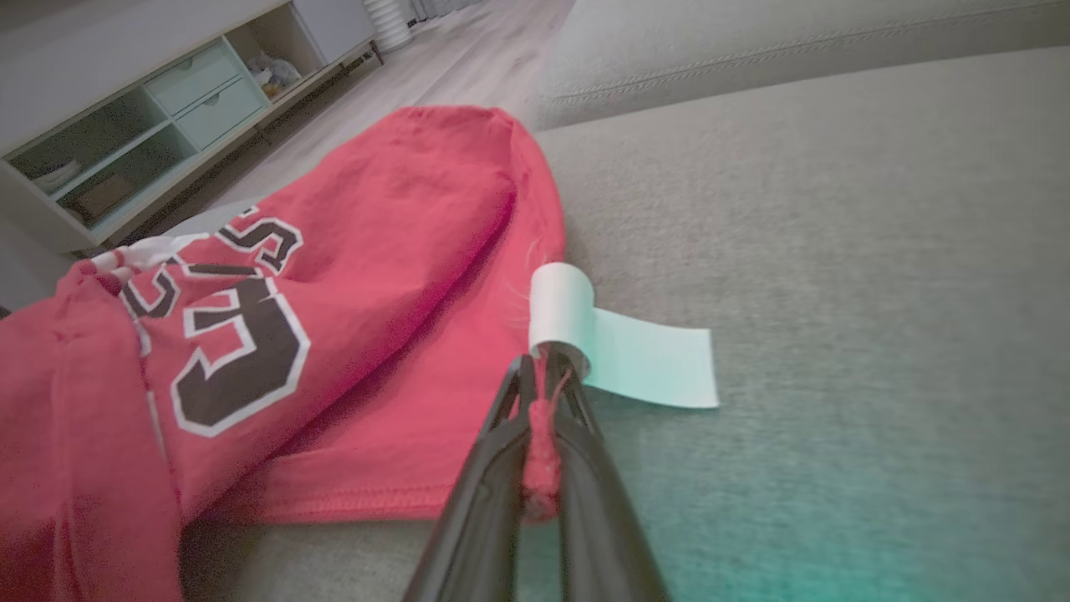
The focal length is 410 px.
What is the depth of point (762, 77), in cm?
37.5
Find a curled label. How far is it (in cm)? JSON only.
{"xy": [619, 343], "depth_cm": 11.7}
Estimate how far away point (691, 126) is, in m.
0.205
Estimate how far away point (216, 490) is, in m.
0.107
